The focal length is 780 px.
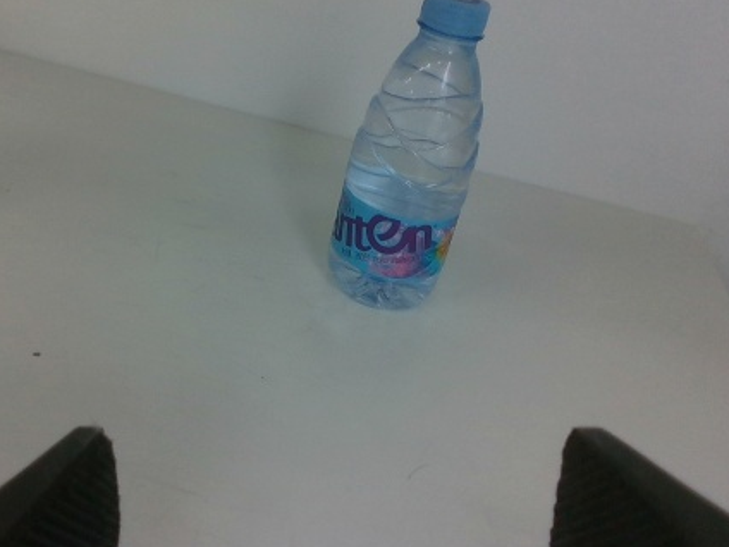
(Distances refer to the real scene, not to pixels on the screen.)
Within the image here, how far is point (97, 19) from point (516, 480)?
486 millimetres

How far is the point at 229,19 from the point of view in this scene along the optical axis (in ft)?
1.968

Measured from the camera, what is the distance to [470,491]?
0.333 metres

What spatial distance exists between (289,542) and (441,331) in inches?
6.78

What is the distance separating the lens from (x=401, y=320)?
430mm

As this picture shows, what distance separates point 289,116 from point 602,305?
290 mm

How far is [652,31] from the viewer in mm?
563

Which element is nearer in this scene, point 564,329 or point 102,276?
point 102,276

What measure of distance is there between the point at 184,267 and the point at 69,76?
0.919ft

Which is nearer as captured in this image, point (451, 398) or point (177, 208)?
point (451, 398)

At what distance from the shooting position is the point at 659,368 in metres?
0.449

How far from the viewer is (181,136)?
0.567m

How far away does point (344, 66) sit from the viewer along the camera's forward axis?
0.607 meters

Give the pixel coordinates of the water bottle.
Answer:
(413, 153)

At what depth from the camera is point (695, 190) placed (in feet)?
2.027

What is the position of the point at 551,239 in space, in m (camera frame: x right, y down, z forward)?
(0.130, -0.023, 0.557)

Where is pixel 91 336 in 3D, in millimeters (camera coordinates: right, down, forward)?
(-128, 30, 359)

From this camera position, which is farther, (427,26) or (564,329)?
(564,329)
